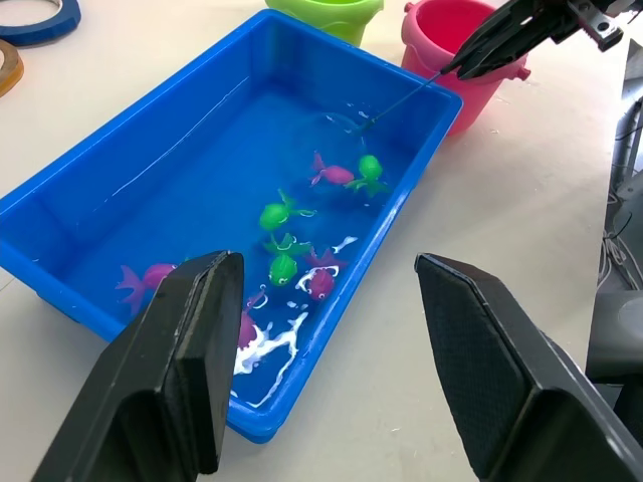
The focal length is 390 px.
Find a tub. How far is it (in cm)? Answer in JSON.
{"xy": [151, 182], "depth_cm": 28.6}
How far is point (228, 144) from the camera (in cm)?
33.1
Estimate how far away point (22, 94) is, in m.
0.358
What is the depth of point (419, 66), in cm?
35.2
